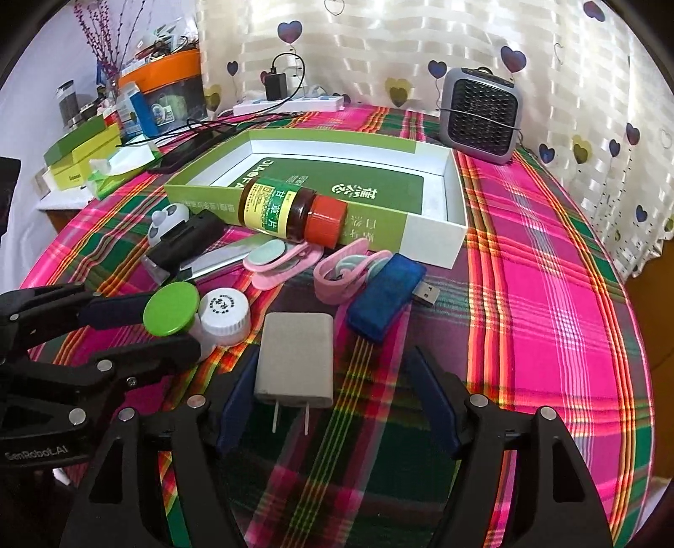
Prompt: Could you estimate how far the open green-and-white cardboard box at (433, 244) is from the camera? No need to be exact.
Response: Looks like 151 millimeters.

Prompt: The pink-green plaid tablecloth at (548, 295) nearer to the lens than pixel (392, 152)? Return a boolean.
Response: true

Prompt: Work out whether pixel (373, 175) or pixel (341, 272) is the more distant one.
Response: The more distant is pixel (373, 175).

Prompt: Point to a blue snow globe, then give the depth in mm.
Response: There isn't a blue snow globe in this view.

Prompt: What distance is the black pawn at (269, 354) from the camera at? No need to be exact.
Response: I can't tell, because I don't see any black pawn.

